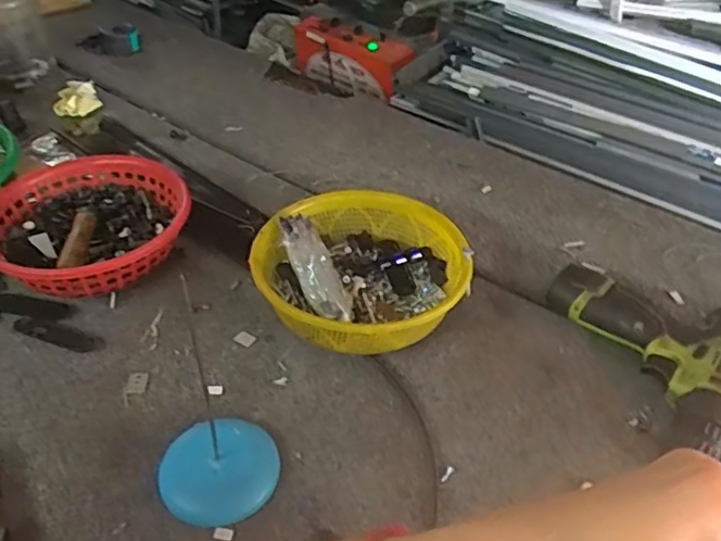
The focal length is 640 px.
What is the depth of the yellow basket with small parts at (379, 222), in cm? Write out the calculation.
Edge pixels: (249, 268), (474, 268)
Real span ≈ 20.9 cm
Span in pixels = 474 − 249 = 225 px
Depth = focal length × real span ÷ span in pixels = 640 × 20.9 ÷ 225 = 59.4 cm
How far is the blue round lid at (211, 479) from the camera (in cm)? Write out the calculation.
Edge pixels: (157, 470), (281, 470)
Real span ≈ 9.0 cm
Span in pixels = 281 − 157 = 124 px
Depth = focal length × real span ÷ span in pixels = 640 × 9.0 ÷ 124 = 46.5 cm
